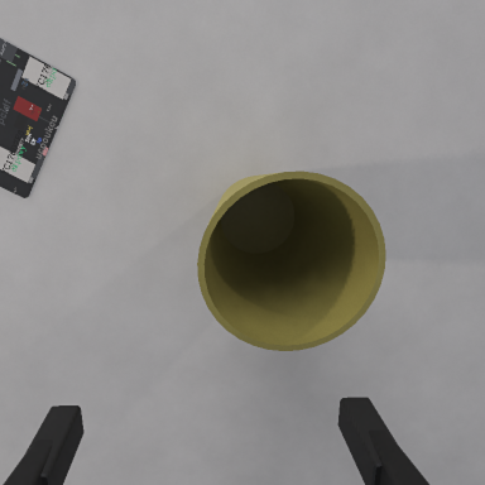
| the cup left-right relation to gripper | Right |
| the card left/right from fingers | 0.126 m left |
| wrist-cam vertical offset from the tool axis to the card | 0.097 m up |
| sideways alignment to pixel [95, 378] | 0.088 m left |
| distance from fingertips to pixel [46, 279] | 0.199 m |
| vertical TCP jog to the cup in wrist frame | 0.009 m up |
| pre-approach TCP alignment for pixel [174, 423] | 0.027 m left / 0.140 m down |
